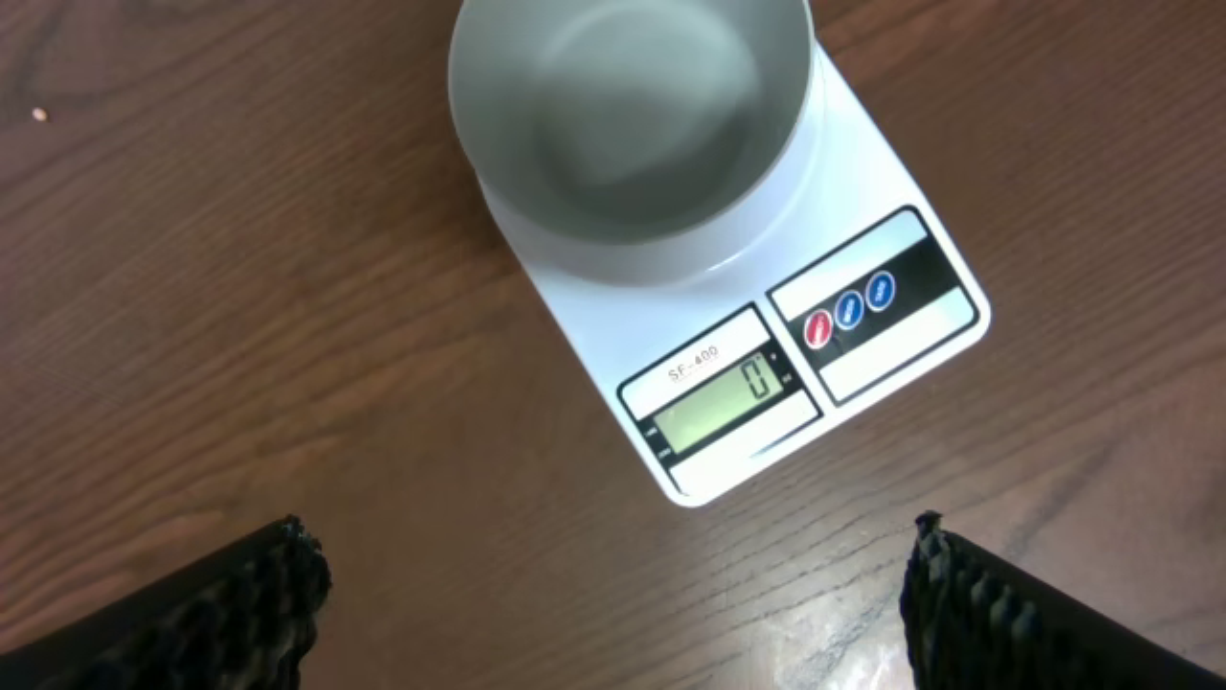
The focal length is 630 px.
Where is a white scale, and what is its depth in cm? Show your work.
Location: (742, 355)
Edges: (581, 357), (900, 164)
Size in pixels = √((900 − 581)² + (357 − 164)²) = 373 px
Physical size ≈ 15.0 cm
Distance = focal length × physical size / size in pixels = 630 × 15.0 / 373 = 25.3 cm
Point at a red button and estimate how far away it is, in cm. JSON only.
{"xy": [818, 326], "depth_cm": 25.2}
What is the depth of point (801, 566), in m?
0.267
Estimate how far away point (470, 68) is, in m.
0.212
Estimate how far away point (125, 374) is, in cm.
31.7
